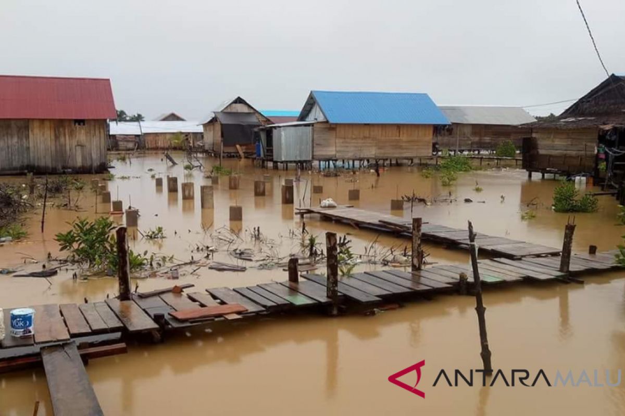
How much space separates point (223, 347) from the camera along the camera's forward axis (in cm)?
671

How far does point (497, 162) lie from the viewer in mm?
38094

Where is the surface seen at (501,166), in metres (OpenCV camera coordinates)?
(12.00, -2.66, 37.03)

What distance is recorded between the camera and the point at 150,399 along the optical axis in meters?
5.52

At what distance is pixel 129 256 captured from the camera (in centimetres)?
963

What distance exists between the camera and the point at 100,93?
1088 inches

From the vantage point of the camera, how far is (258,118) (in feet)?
140

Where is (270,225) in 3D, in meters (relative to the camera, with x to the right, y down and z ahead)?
(-1.05, 0.44, 14.65)

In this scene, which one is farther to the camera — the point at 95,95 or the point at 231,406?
the point at 95,95

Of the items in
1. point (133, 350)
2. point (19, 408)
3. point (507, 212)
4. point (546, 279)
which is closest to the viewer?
point (19, 408)

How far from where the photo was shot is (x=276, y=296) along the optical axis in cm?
770

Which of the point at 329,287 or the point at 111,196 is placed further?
the point at 111,196

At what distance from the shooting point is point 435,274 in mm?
8883

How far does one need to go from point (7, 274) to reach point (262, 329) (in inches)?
194

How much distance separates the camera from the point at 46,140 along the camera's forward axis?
84.9 ft

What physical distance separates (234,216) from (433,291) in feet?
25.1

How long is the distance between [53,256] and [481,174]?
24621 mm

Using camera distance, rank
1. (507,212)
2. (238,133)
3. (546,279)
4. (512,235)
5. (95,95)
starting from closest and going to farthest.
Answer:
(546,279)
(512,235)
(507,212)
(95,95)
(238,133)

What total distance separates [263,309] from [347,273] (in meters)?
2.20

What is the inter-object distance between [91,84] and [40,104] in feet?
9.49

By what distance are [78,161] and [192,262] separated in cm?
1833

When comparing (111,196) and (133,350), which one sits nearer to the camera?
(133,350)

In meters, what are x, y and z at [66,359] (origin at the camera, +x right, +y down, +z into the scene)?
(-2.39, 1.48, 5.70)
